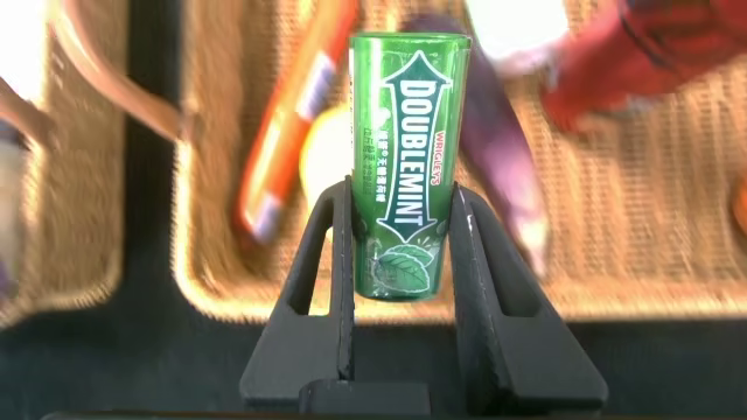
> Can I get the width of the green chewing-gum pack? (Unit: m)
0.028
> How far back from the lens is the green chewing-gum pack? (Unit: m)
0.102
